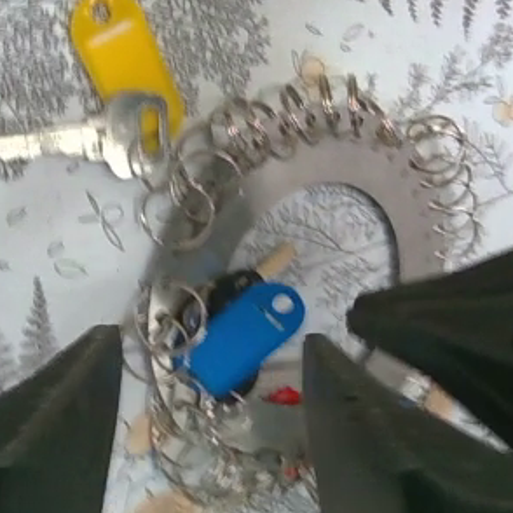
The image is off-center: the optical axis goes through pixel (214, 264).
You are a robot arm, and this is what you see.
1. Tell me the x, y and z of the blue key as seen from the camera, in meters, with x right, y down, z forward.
(0.016, 0.017, 0.218)
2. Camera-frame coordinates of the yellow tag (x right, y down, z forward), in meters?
(-0.029, -0.065, 0.192)
